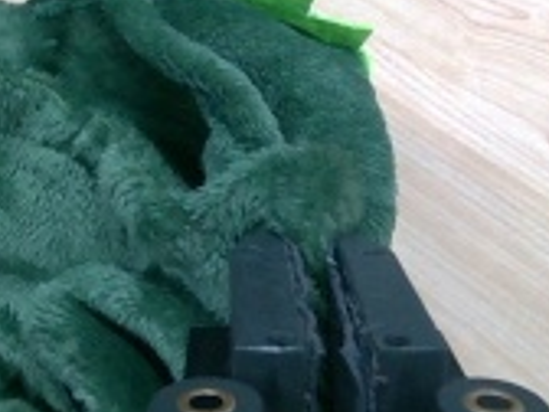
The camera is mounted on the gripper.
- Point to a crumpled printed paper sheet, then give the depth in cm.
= not in view
- Depth comparison between the point at x=508, y=27 and the point at x=47, y=292: which is farther?
= point at x=508, y=27
- Give a pixel on the green plush garment, and its distance along the optical axis in cm.
= x=27, y=217, 13.0 cm
- what depth is the point at x=151, y=184 at
Answer in cm.
= 10.9
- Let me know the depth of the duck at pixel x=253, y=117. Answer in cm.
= can't see any duck
